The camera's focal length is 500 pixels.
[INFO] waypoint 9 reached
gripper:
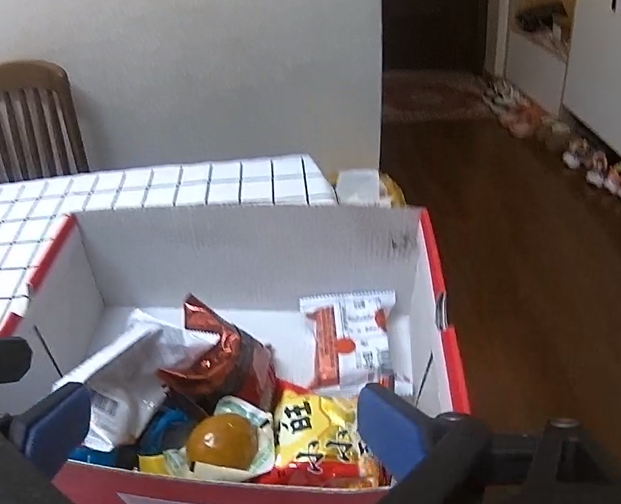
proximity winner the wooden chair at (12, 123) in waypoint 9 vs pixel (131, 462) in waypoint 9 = pixel (131, 462) in waypoint 9
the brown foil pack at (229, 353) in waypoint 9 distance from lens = 0.316 m
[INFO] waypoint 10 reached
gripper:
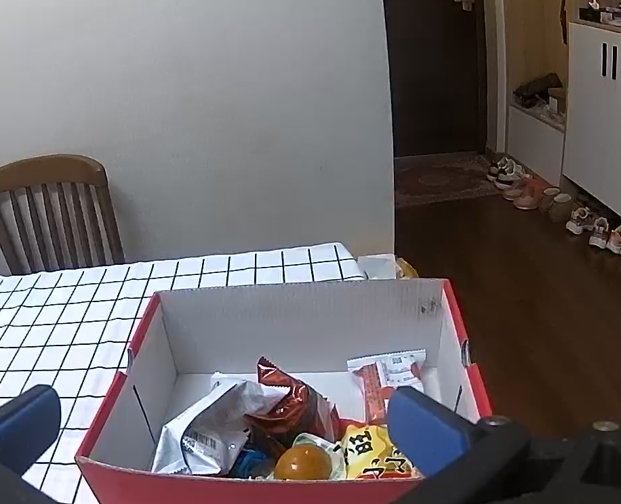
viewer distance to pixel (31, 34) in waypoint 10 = 1.090 m
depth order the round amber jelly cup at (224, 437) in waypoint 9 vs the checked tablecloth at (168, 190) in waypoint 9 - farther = the checked tablecloth
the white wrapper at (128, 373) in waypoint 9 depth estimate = 0.290 m
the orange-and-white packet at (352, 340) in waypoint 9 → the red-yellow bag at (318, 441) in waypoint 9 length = 0.110 m
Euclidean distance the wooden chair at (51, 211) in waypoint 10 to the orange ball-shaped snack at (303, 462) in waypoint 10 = 1.244 m
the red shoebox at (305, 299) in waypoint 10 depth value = 0.465 m
